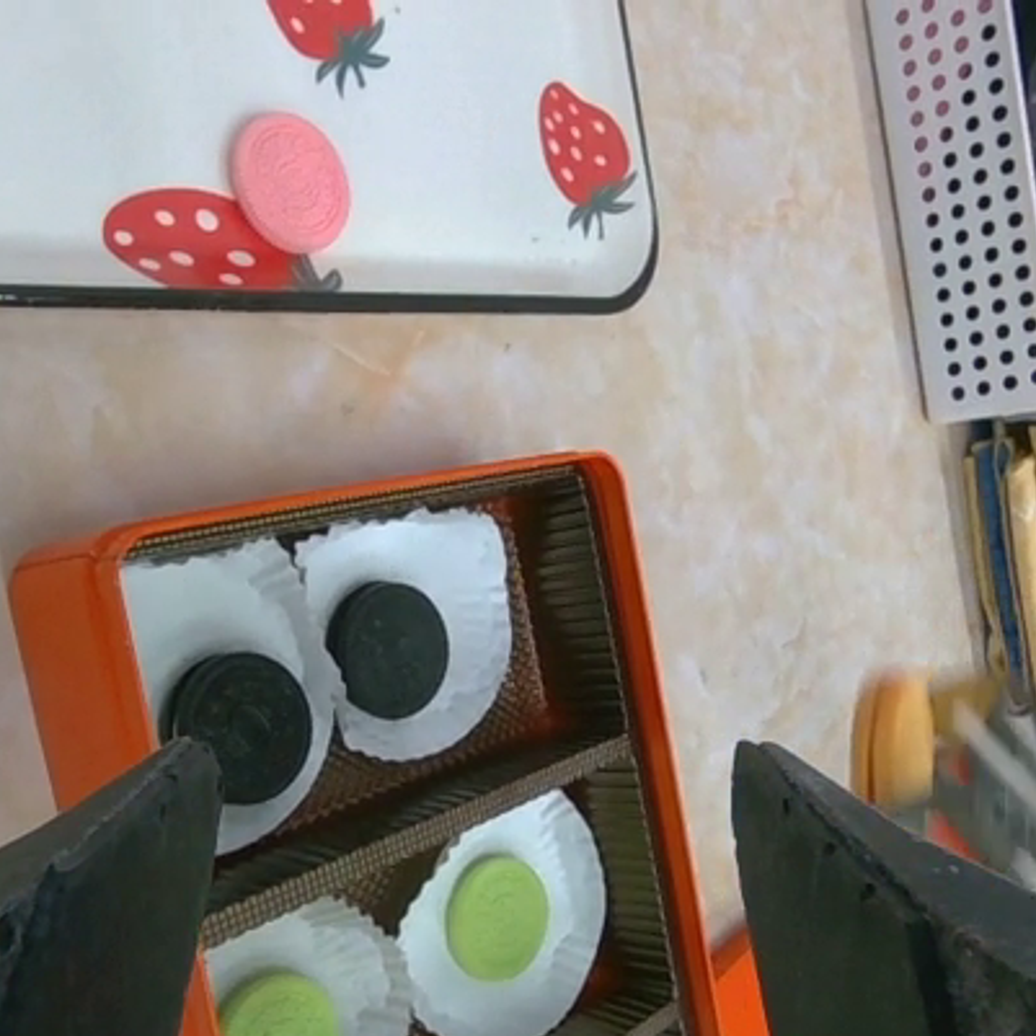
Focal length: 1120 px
Seen from the wrist camera, is moving the pink cookie toward the orange box near x=554, y=497 a move to the right or to the left?
=> right
The white paper cup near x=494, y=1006 is the target. Which way does the pink cookie have to move in the image to reach it, right or left?
=> right
Is the pink cookie narrow enough to be grasped by fingers that can open only to 0.02 m? Return a boolean.
=> false
To get the orange box near x=554, y=497 to the pink cookie, which way does it have to go in the frame: down or up?
=> up
In screen terms, is the white paper cup up or down from the orange box near x=554, y=497?
=> down
